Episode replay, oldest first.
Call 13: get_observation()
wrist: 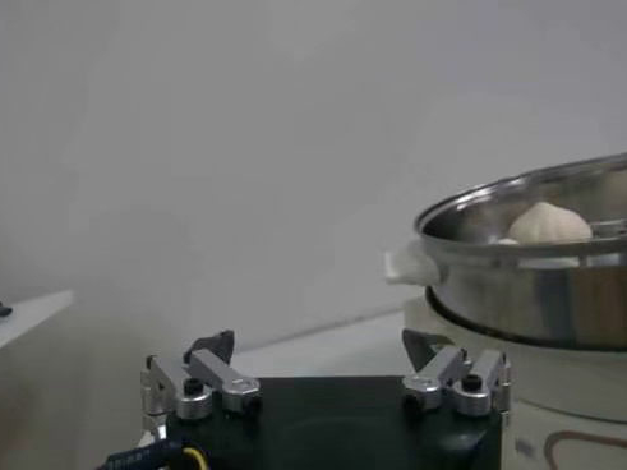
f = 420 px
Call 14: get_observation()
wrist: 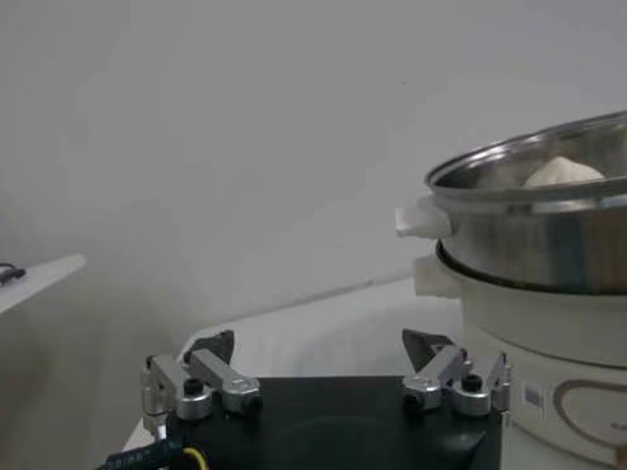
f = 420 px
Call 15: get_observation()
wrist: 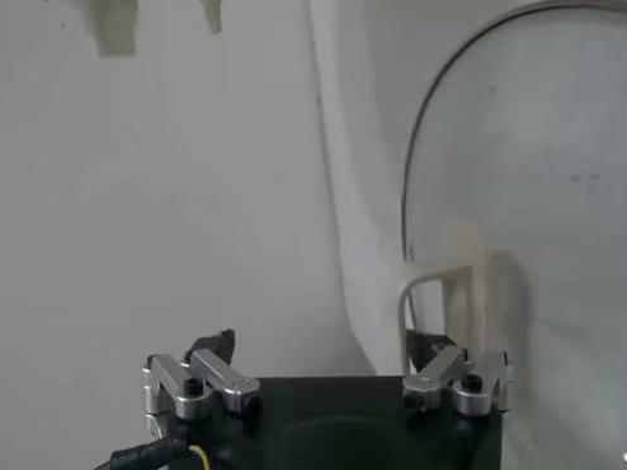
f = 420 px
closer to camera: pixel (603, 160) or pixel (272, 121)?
pixel (603, 160)
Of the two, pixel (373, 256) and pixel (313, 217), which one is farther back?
pixel (313, 217)
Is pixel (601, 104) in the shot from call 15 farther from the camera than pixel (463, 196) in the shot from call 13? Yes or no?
no
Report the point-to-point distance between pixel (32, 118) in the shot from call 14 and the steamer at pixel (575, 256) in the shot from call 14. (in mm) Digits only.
825
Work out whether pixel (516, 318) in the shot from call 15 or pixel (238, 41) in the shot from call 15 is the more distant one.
pixel (238, 41) in the shot from call 15
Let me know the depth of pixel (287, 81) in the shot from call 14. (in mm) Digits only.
701
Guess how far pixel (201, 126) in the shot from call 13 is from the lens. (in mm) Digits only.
715
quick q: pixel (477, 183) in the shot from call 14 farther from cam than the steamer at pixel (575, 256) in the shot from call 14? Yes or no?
yes
